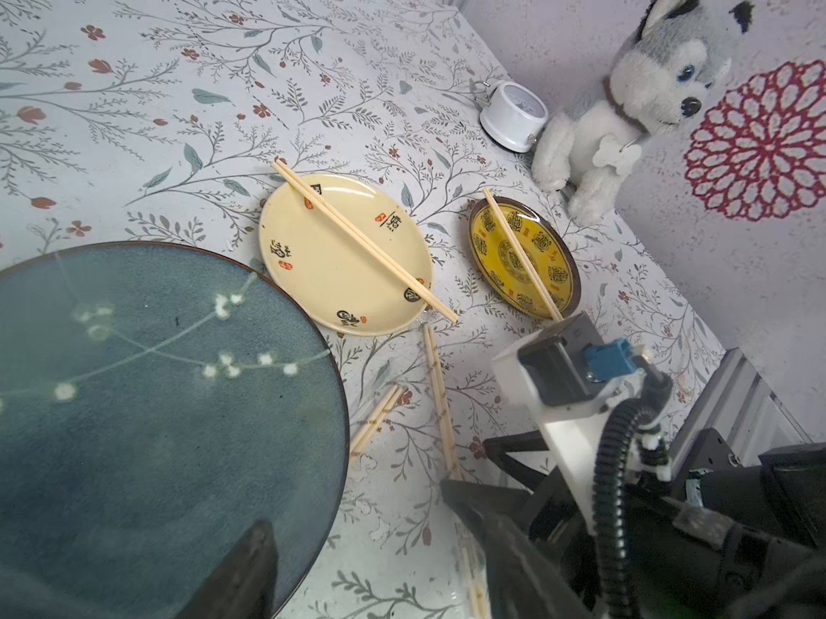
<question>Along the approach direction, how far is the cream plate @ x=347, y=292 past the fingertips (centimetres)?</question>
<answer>21.2 centimetres</answer>
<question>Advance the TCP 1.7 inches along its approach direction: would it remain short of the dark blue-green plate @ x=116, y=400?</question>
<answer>Yes</answer>
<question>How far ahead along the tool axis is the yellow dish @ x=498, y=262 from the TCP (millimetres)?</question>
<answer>334 millimetres</answer>
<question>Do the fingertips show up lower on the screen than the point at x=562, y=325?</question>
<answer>Yes</answer>
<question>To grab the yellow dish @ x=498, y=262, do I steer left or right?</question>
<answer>Right</answer>
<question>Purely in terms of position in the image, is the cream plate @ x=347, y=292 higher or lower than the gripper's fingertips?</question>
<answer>Higher</answer>
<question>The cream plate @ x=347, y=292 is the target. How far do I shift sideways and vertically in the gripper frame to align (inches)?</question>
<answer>1.3 inches left, 0.9 inches down</answer>
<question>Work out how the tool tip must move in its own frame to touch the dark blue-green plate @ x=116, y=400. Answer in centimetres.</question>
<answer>14.5 centimetres left, 3.4 centimetres down, 9.7 centimetres forward</answer>
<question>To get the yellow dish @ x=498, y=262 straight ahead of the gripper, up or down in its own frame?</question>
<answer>Down</answer>
